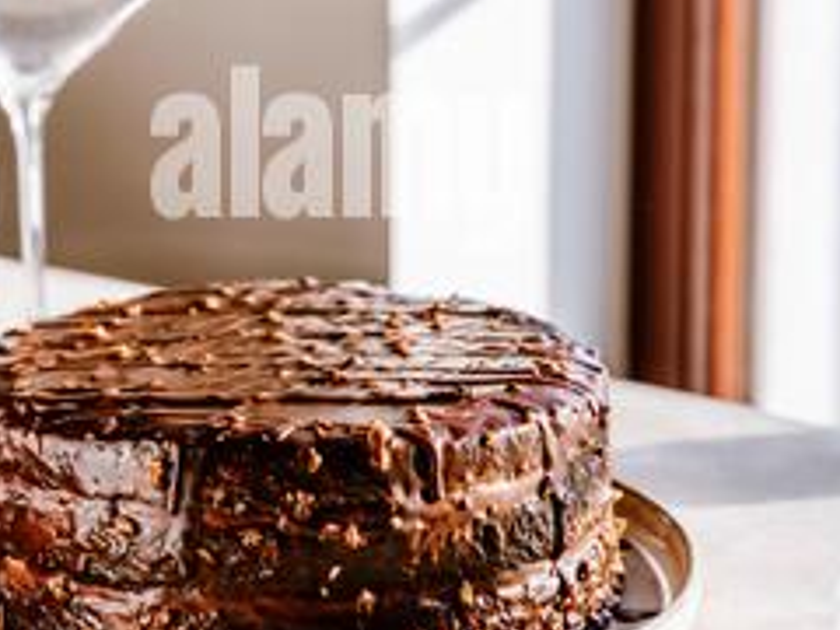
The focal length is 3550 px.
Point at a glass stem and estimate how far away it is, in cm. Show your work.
Location: (33, 194)
Endpoints: (29, 99), (36, 316)
Span in the image = √((36 − 29)² + (316 − 99)²) = 217 px
True span ≈ 7.9 cm
Distance from the camera = focal length × true span ÷ span in the image = 3550 × 7.9 ÷ 217 = 129.2 cm
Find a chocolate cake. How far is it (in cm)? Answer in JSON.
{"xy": [281, 491], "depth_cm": 100.9}
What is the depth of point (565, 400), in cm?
105.1
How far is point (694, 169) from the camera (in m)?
1.634
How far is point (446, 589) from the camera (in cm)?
102.3
